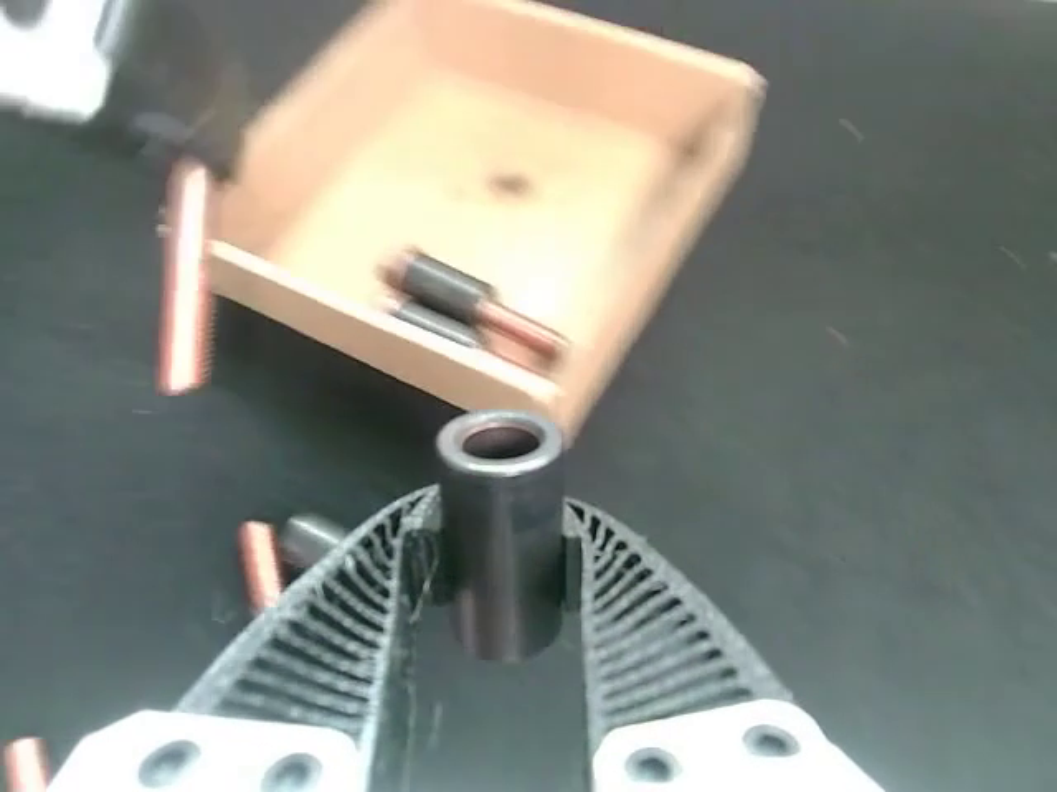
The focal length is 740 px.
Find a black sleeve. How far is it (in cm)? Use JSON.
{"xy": [497, 528], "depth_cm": 11.5}
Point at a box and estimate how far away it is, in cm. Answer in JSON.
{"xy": [497, 183], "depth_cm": 30.8}
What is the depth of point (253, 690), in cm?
8.5
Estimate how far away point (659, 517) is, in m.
0.238
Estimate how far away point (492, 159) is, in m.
0.314
